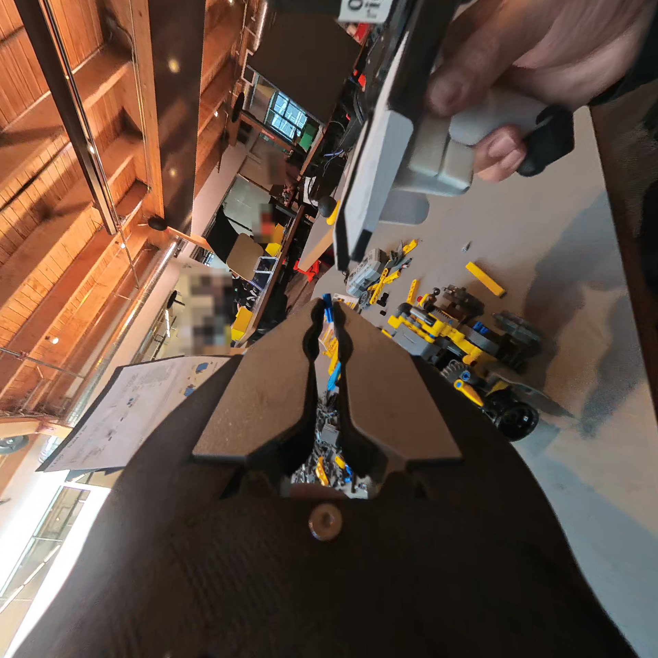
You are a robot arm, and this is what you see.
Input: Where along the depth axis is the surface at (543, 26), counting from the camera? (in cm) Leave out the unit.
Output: 11.9
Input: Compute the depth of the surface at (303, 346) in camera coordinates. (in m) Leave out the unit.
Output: 0.099
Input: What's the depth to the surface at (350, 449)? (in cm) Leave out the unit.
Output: 7.3
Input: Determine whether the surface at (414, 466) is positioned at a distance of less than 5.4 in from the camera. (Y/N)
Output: Y
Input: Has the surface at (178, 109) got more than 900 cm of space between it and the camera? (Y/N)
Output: N
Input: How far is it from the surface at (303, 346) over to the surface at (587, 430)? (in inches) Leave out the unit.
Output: 7.9
